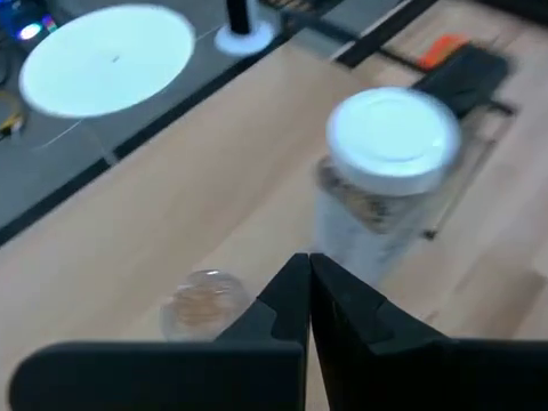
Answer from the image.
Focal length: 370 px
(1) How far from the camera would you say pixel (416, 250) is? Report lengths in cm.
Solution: Approximately 37.9 cm
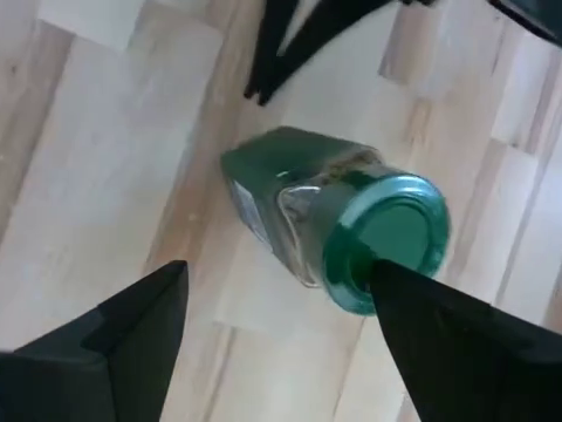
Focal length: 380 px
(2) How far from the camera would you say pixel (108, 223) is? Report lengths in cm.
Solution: Approximately 18.7 cm
